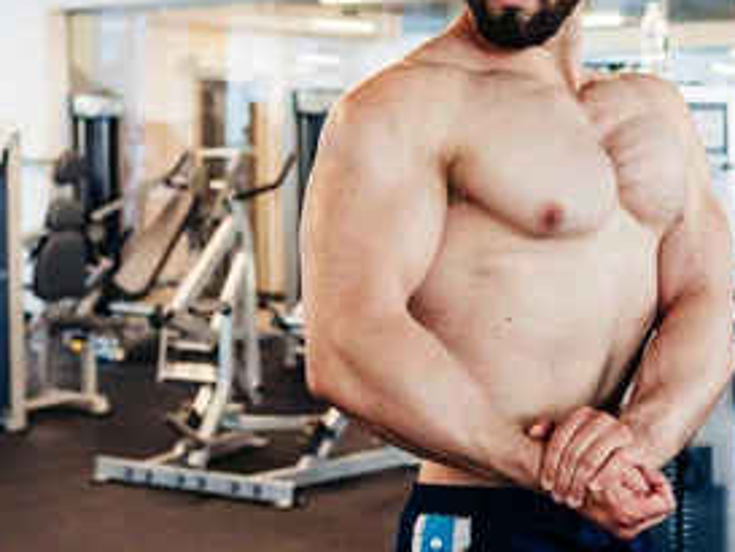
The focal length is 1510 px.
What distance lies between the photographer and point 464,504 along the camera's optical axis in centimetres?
157

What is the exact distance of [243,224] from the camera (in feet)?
20.4

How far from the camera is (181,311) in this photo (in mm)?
5959

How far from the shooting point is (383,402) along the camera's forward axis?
141 centimetres

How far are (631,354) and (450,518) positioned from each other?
0.86ft

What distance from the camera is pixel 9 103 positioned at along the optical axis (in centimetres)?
1071

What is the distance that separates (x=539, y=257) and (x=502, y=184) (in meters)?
0.09

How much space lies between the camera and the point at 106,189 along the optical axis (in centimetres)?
1012

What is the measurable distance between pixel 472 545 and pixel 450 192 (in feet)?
1.19

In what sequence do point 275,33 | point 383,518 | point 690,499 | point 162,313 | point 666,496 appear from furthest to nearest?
point 275,33
point 162,313
point 383,518
point 690,499
point 666,496

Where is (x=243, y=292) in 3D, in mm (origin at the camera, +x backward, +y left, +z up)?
(-6562, 532, -68)

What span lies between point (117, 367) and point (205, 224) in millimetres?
1628

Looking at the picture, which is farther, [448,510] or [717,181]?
[717,181]

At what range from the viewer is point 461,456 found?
4.64 ft

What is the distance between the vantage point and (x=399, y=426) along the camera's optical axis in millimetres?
1411

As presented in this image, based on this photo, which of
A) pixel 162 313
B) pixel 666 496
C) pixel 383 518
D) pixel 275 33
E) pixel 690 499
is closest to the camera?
pixel 666 496

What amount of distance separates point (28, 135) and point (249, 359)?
4.59m

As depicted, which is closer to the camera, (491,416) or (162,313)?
(491,416)

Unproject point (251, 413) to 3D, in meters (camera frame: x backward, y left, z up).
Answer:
(-6.95, 0.52, -0.62)

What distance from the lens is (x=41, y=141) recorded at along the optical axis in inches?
414

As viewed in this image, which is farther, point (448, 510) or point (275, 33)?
point (275, 33)

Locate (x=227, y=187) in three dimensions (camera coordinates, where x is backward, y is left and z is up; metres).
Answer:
(-6.28, 0.58, 0.37)

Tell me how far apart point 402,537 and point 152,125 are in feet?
29.8
